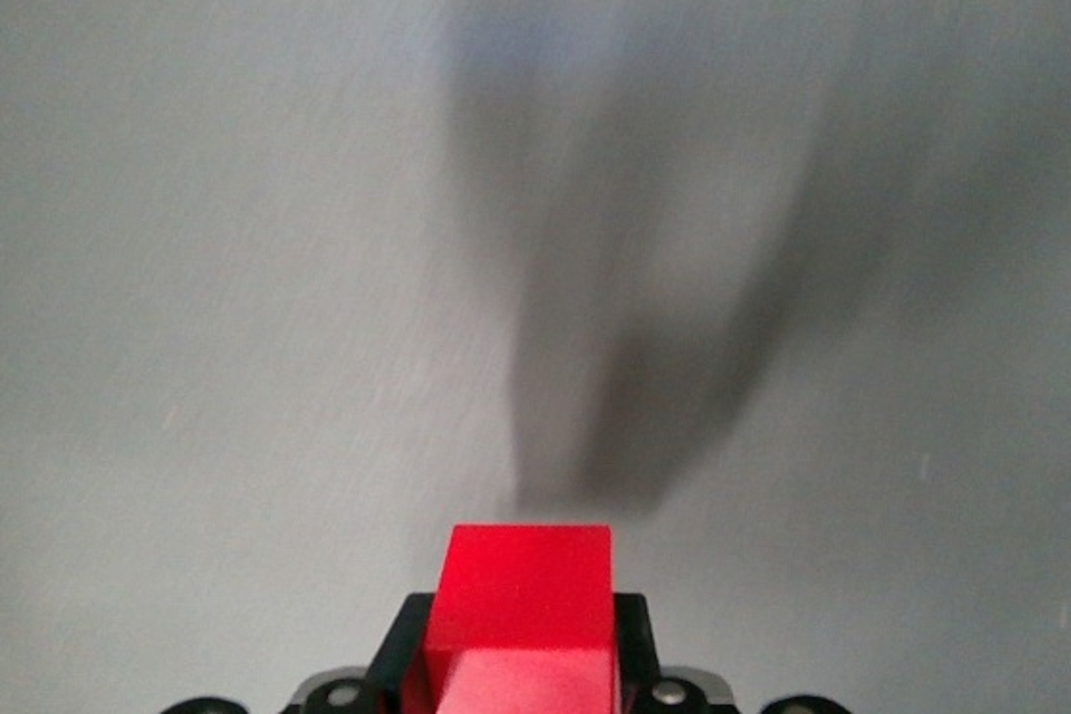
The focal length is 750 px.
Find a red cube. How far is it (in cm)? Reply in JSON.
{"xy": [521, 640], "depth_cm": 12.9}
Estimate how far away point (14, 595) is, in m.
0.227
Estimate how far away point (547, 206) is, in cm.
15.0
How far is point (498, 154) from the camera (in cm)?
14.6
